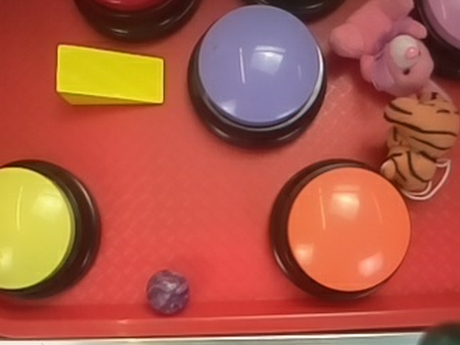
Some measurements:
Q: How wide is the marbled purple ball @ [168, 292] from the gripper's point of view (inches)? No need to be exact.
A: 1 inch
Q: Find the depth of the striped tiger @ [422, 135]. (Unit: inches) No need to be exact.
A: 10 inches
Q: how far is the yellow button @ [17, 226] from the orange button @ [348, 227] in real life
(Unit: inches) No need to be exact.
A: 7 inches
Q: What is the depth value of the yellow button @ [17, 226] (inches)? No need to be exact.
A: 10 inches
